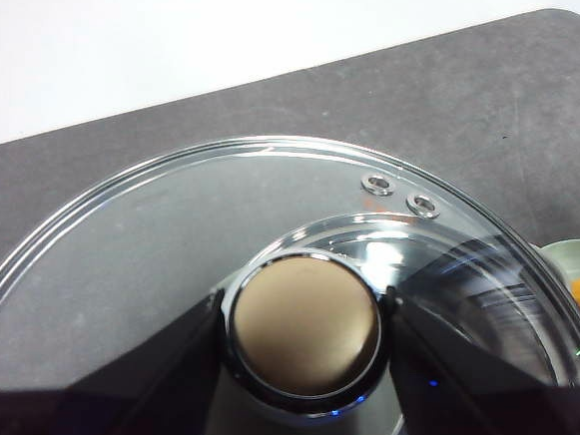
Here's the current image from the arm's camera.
Give me the depth of the spot at (377, 149). Answer in centimeters.

63.8

Let me know the depth of the spot at (172, 262). Answer in centimeters.

17.9

Tell me the distance between the spot at (296, 44) and the spot at (377, 149). Answer in centimeters.

24.6

What is the direct line distance between the spot at (442, 390) and the spot at (84, 46)? Answer in centimeters.

67.8

Could you estimate how far the spot at (296, 44) is from the camera? Answer in centimeters.

74.7

Camera distance of the spot at (84, 46)? Answer in centimeters.

63.0

Does the spot at (133, 364) lie beyond 4 centimeters of the camera?

yes

Has the spot at (403, 128) got more than 91 centimeters of space between it and the camera?

no

